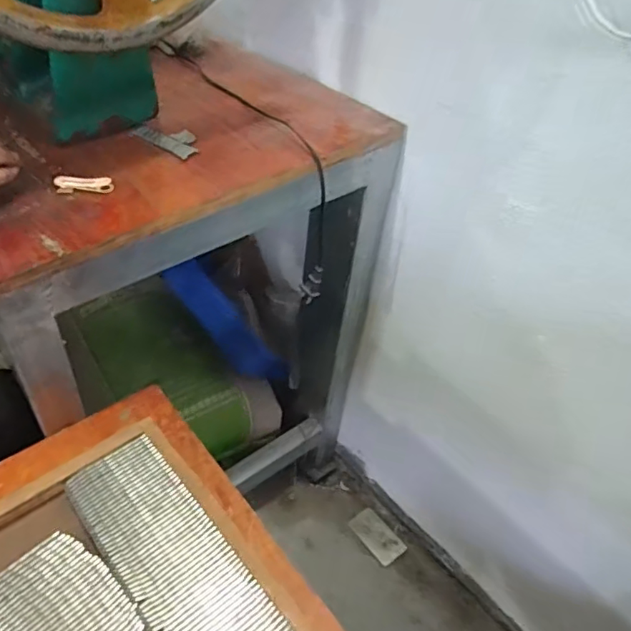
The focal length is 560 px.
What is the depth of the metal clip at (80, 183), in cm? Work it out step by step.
Opposite edges: (53, 184), (113, 184)
Physical size ~ 6.0 cm
Size in pixels = 113 - 53 = 60 px
Distance = focal length * physical size / size in pixels = 560 * 6.0 / 60 = 56.0 cm
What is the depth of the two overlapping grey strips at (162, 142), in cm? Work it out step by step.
Opposite edges: (140, 125), (196, 154)
Physical size ~ 7.2 cm
Size in pixels = sqrt((196 - 140)**2 + (154 - 125)**2) = 63 px
Distance = focal length * physical size / size in pixels = 560 * 7.2 / 63 = 64.0 cm
